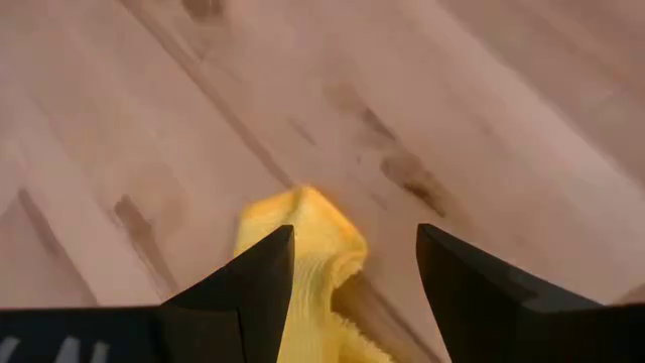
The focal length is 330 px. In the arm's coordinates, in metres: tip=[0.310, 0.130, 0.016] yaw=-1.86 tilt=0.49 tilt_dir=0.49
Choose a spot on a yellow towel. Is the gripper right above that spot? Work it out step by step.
Yellow towel: at (313, 267)
Spot straight below the gripper: (375, 228)
Gap right in the picture ≈ -0.024 m
Gap up in the picture ≈ -0.017 m
Picture right, in the arm's axes = (cos(yaw), sin(yaw)) = (cos(-1.86), sin(-1.86)) = (-0.285, -0.958)
Picture up, in the arm's axes = (-sin(yaw), cos(yaw)) = (0.958, -0.285)
Move = gap right × picture right + gap up × picture up = -0.024 × (-0.285, -0.958) + (-0.017) × (0.958, -0.285) = (-0.009, 0.028) m
Goal = tip + move = (0.310, 0.130) + (-0.009, 0.028) = (0.301, 0.158) m
Distance to move = √((-0.009)² + 0.028²) = 0.029 m
Lined up (within 0.02 m)? 0.029 ≥ 0.02, so no
